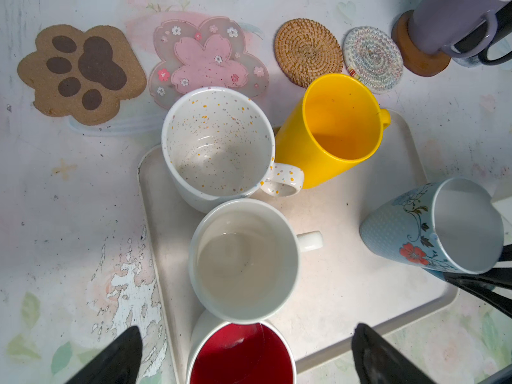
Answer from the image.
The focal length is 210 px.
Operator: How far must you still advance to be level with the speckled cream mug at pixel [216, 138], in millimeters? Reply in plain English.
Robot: The remaining forward travel before the fingers are even with the speckled cream mug at pixel [216, 138] is 190mm.
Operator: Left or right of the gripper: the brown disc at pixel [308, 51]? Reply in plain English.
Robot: For alignment with the brown disc at pixel [308, 51], the direction of travel is right.
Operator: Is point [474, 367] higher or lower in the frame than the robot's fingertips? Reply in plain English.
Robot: In the frame, point [474, 367] appears lower than the robot's fingertips.
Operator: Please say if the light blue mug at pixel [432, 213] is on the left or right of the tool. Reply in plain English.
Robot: With respect to the fingers, the light blue mug at pixel [432, 213] is located on the right.
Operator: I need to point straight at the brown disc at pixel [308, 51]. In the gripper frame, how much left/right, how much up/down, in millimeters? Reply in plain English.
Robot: To line the gripper up with the brown disc at pixel [308, 51] in its own frame, it should move 89mm right and 132mm up.
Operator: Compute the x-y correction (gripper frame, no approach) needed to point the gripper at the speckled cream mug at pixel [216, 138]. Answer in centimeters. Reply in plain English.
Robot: Aligning the claw with the speckled cream mug at pixel [216, 138] in the gripper's own frame takes 4cm left and 4cm up.
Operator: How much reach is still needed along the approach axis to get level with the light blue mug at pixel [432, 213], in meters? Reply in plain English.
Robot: Counting only the direction the gripper points, the light blue mug at pixel [432, 213] is ahead of the jaw tips by 0.10m.
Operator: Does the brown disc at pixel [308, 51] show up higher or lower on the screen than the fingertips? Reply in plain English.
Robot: The brown disc at pixel [308, 51] is higher in the photo.
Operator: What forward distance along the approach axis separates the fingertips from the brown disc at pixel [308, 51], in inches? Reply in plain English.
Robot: Along the gripper's pointing direction, the brown disc at pixel [308, 51] lies ahead of the fingertips by 12in.
